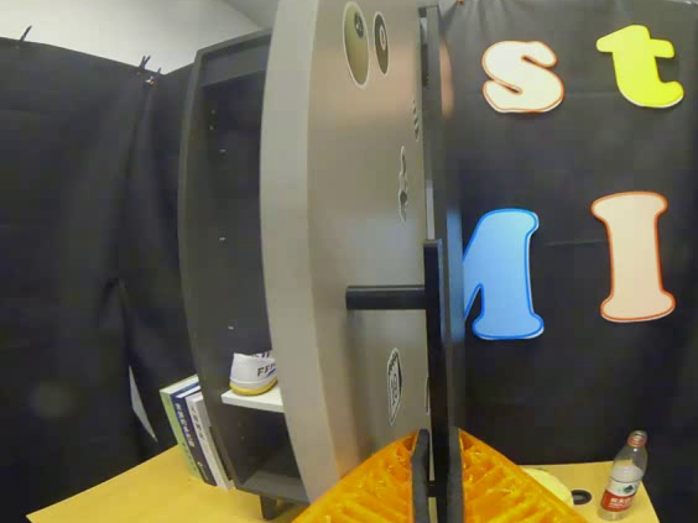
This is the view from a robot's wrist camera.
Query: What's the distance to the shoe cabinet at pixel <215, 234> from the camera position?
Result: I'd say 635mm.
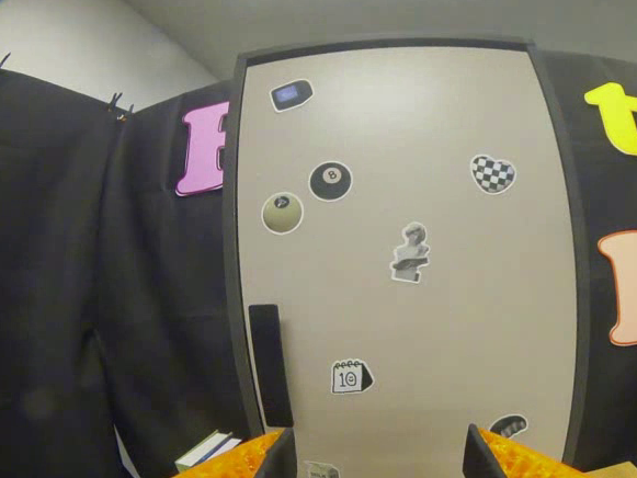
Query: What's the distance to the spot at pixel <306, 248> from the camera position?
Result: I'd say 359mm.
